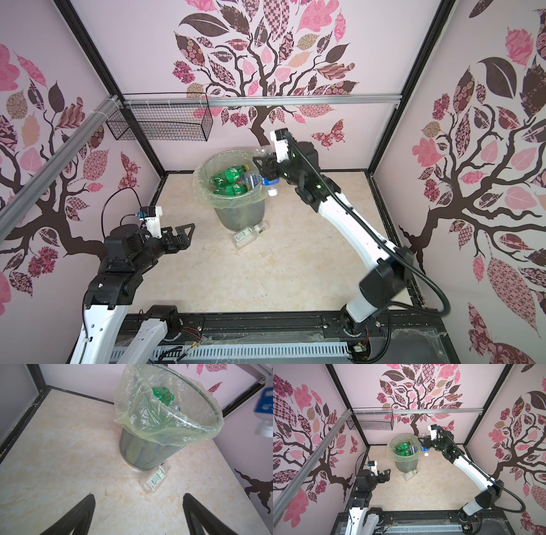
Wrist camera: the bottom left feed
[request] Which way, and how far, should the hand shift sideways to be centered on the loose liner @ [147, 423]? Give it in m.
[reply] right 0.020 m
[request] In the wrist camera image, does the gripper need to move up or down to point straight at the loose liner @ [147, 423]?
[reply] up
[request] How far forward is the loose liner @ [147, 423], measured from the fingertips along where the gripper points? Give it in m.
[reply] 0.112 m
